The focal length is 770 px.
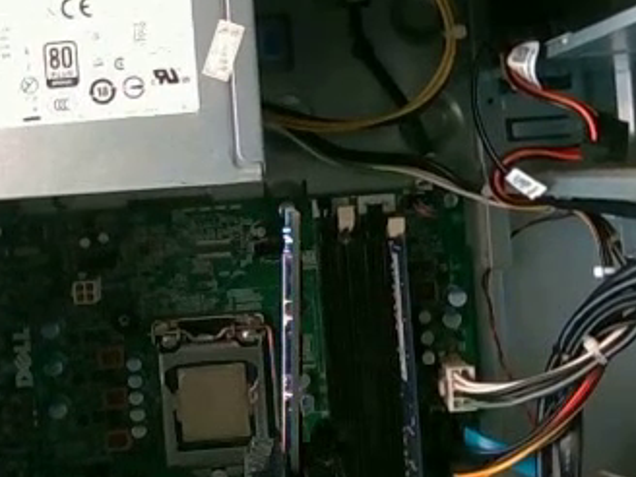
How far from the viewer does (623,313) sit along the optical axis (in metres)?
0.307

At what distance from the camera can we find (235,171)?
0.656ft

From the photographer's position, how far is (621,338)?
30.3 centimetres

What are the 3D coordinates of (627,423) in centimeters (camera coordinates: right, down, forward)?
(14.6, 8.7, 38.7)

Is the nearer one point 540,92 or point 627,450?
point 540,92

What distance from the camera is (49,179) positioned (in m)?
0.195

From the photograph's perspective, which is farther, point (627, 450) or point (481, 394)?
point (627, 450)

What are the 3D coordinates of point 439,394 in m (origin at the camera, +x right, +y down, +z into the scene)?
(0.051, 0.066, 0.343)

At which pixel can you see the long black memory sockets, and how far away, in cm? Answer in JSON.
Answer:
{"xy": [369, 318], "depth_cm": 34.3}

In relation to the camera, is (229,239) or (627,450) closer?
(229,239)

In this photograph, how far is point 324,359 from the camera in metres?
0.342

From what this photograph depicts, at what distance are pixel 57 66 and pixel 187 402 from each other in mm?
188

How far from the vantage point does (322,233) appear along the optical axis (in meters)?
0.342

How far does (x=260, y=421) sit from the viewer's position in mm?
343

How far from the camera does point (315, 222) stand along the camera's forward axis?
0.343 metres

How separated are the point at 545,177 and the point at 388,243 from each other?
81mm

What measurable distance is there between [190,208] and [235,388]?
0.268 ft

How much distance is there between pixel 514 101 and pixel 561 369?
12.2 centimetres
